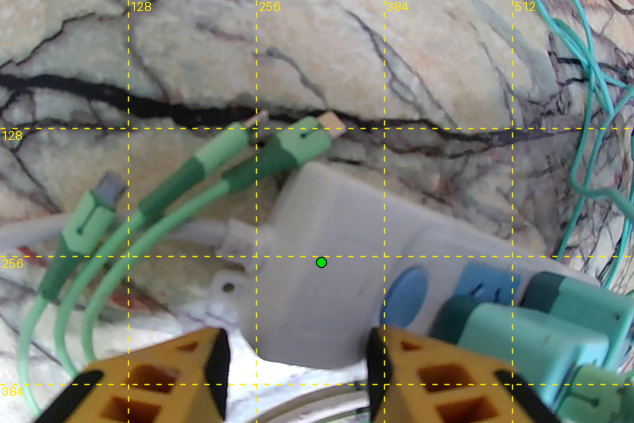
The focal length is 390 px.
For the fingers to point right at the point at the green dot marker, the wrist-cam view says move up.
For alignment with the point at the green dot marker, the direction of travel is right.
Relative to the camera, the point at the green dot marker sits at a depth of 8.4 cm.
